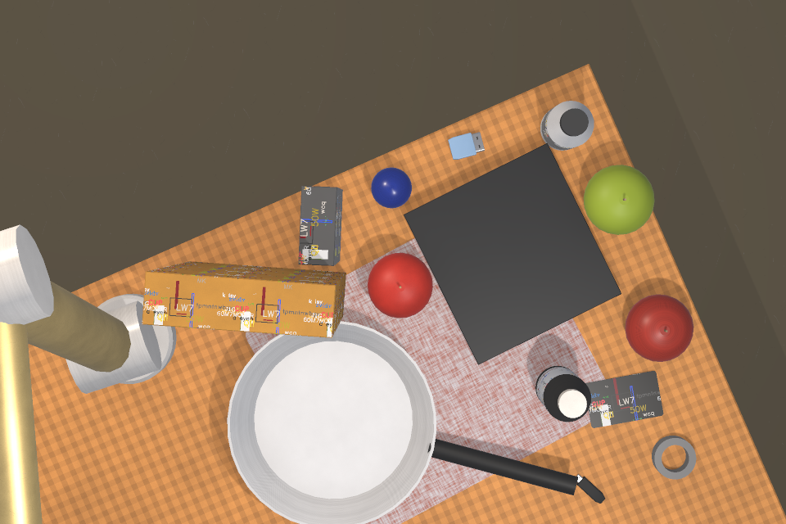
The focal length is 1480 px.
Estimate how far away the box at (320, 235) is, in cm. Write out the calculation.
Real size: about 8.2 cm
Endpoints: (319, 264), (322, 186)
Apparent size = sqrt((322 - 319)^2 + (264 - 186)^2) = 78 px
Depth = focal length * real size / apparent size = 1480 * 8.2 / 78 = 155.6 cm
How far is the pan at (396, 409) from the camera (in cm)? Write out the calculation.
Real size: about 18.7 cm
Endpoints: (386, 335), (408, 496)
Apparent size = sqrt((408 - 386)^2 + (496 - 335)^2) = 162 px
Depth = focal length * real size / apparent size = 1480 * 18.7 / 162 = 170.8 cm
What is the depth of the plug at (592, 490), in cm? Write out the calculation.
Real size: about 3.9 cm
Endpoints: (578, 478), (602, 500)
Apparent size = sqrt((602 - 578)^2 + (500 - 478)^2) = 33 px
Depth = focal length * real size / apparent size = 1480 * 3.9 / 33 = 174.9 cm
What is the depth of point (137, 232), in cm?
265.5
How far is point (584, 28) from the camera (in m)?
2.642
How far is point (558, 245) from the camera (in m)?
1.703
